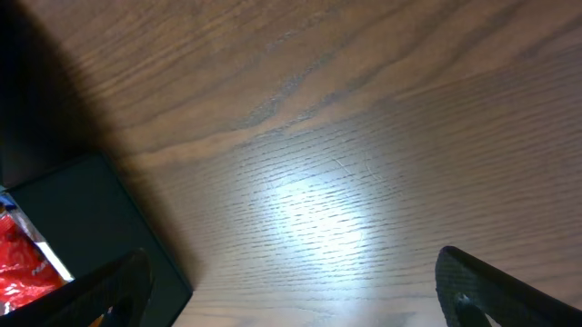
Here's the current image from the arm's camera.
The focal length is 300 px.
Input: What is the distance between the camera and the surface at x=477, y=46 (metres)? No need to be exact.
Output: Maybe 0.16 m.
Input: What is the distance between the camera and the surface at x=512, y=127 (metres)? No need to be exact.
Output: Maybe 0.17 m.
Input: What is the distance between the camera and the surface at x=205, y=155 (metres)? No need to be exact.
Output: Maybe 0.24 m.
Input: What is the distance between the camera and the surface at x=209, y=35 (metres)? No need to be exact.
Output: Maybe 0.20 m.
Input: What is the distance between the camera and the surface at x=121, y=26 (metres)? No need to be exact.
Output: Maybe 0.22 m.
